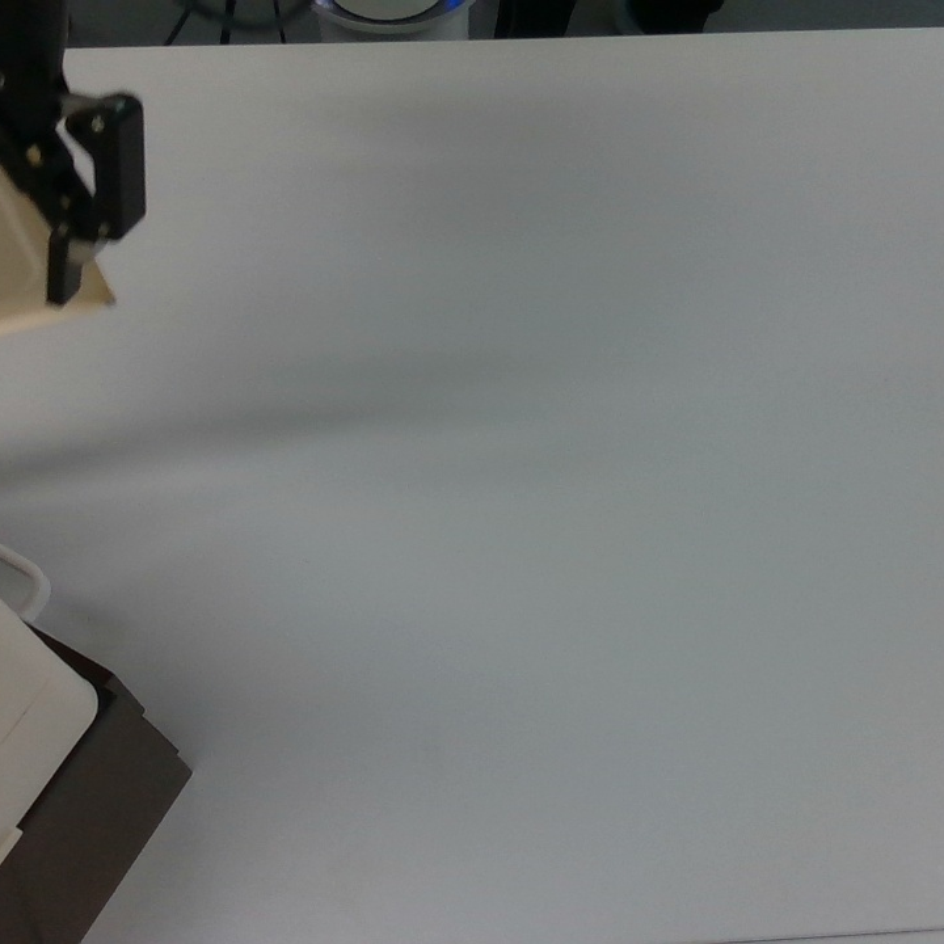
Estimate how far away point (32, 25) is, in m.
0.452
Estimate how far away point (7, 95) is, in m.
0.475
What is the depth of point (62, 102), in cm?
48.0
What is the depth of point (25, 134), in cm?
48.5
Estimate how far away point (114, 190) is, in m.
0.491
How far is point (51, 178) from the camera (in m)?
0.498
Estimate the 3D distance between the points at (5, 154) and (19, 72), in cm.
3.4
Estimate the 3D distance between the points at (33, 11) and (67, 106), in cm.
4.2
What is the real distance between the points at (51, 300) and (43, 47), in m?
0.116
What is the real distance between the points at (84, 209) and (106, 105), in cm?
5.2
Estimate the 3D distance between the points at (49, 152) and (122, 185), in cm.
4.4
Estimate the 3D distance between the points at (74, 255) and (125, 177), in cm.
4.7
